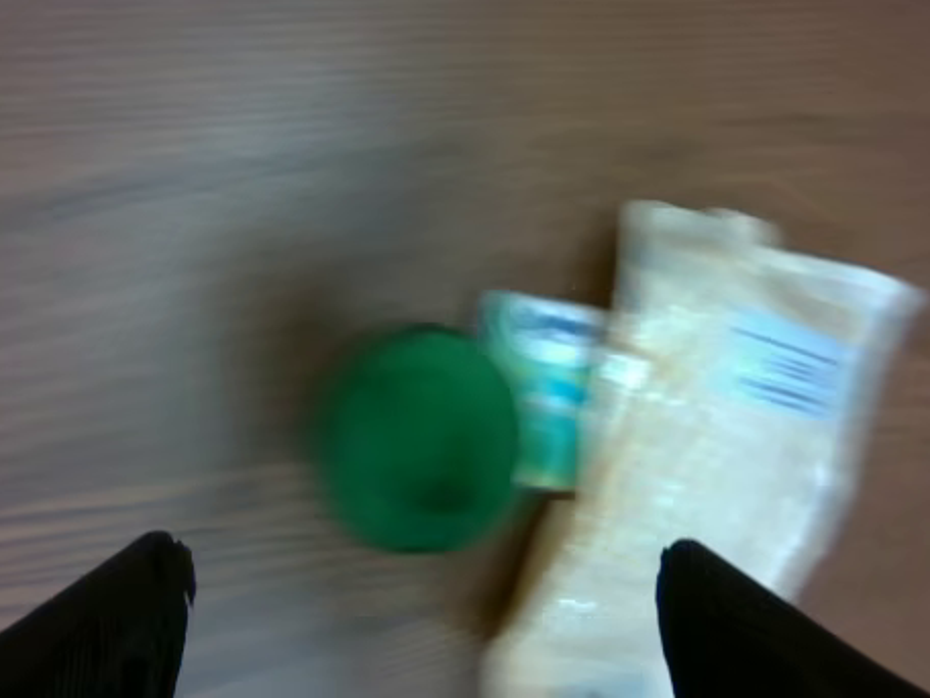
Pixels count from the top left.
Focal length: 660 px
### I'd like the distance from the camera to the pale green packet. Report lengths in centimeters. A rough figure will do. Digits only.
25

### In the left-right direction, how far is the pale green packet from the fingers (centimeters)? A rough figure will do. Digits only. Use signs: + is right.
4

